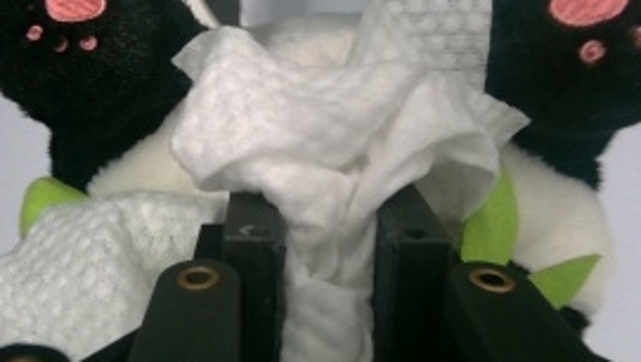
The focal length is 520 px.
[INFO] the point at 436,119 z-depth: 9cm
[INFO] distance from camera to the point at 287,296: 8cm
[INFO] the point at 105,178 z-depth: 12cm
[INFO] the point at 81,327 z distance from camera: 8cm
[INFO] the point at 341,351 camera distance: 8cm
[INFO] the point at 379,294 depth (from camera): 8cm
